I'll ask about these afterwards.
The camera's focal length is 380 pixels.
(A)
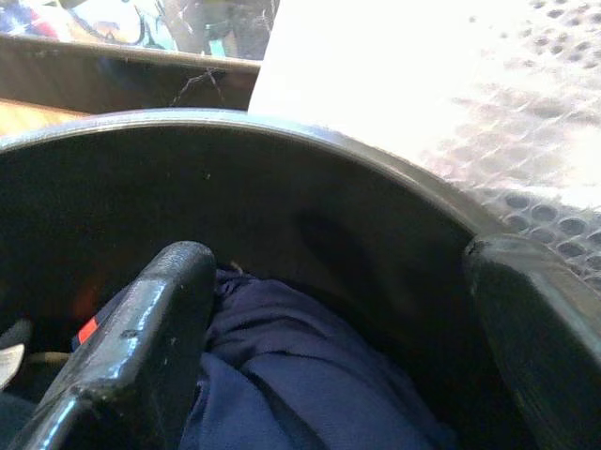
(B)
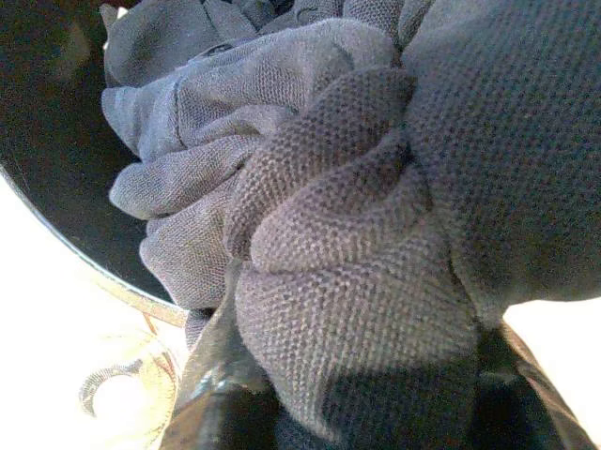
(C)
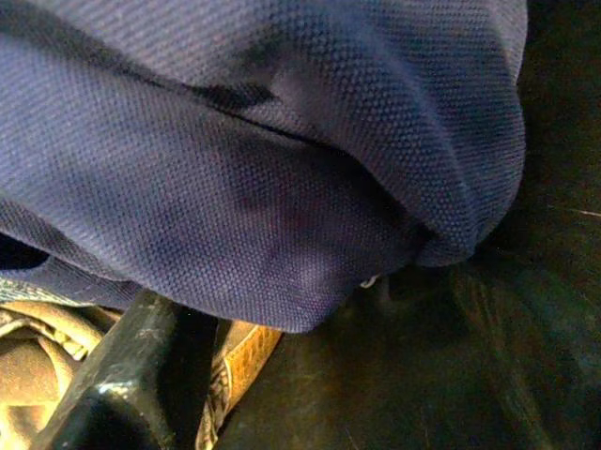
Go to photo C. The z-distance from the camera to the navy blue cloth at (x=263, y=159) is 6.2cm.
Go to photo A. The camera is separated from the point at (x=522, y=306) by 7.4cm.
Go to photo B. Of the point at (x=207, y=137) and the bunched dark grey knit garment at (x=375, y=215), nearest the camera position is the bunched dark grey knit garment at (x=375, y=215).
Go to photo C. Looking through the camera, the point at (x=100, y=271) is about 6.9cm away.
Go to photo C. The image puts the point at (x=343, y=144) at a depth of 6.2cm.
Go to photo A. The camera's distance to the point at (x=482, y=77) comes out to 13.0cm.
